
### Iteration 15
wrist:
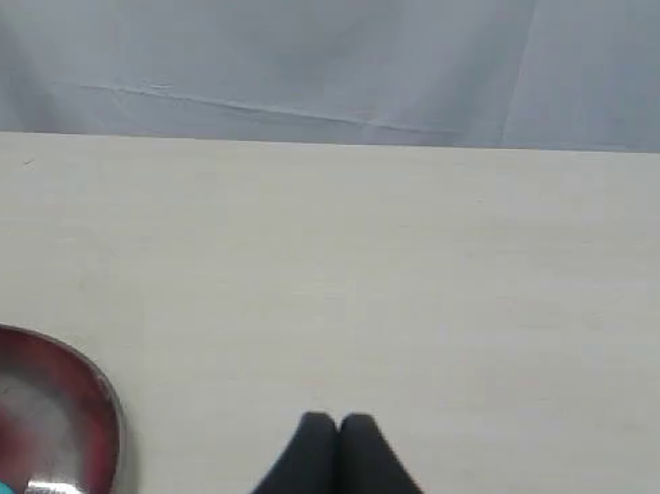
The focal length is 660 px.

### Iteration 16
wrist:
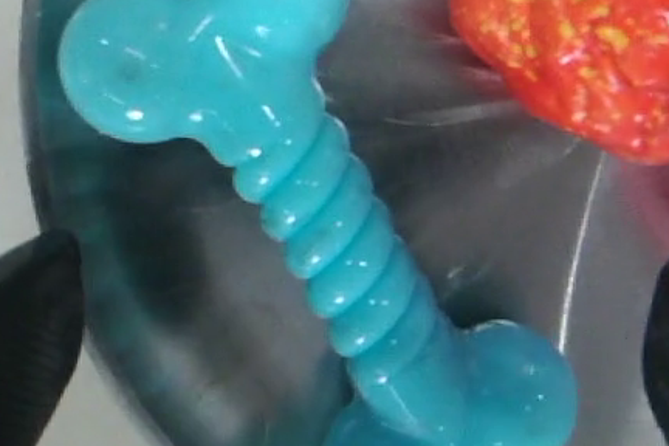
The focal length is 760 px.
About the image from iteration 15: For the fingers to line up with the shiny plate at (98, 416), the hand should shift 118 millimetres to the left.
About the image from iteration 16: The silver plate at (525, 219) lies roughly 75 millimetres from the fingertips.
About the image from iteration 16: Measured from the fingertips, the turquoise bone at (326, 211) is 36 millimetres away.
